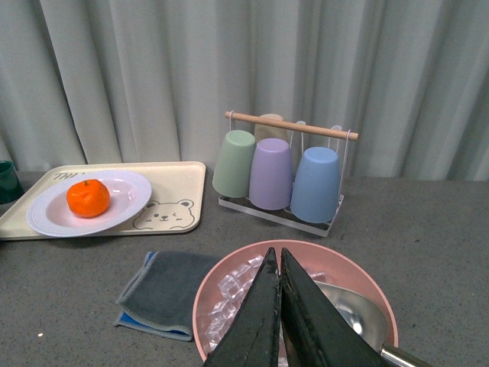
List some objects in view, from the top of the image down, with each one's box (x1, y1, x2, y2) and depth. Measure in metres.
1. cup drying rack: [218, 111, 358, 237]; 0.572 m
2. green cup: [212, 130, 256, 198]; 0.532 m
3. purple cup: [249, 138, 293, 210]; 0.501 m
4. blue cup: [290, 147, 341, 223]; 0.472 m
5. green cup: [0, 161, 24, 204]; 0.665 m
6. beige cutting board: [0, 161, 206, 240]; 0.690 m
7. white plate: [27, 170, 151, 237]; 0.566 m
8. orange persimmon: [66, 179, 110, 218]; 0.564 m
9. pink bowl: [193, 240, 398, 361]; 0.363 m
10. gray cloth: [115, 252, 219, 341]; 0.419 m
11. clear plastic ice cube: [231, 264, 256, 283]; 0.369 m
12. clear plastic ice cube: [309, 271, 328, 283]; 0.367 m
13. clear plastic ice cube: [218, 274, 244, 303]; 0.355 m
14. metal scoop: [316, 281, 432, 367]; 0.297 m
15. clear plastic ice cube: [209, 300, 238, 323]; 0.340 m
16. clear plastic ice cube: [205, 321, 230, 344]; 0.316 m

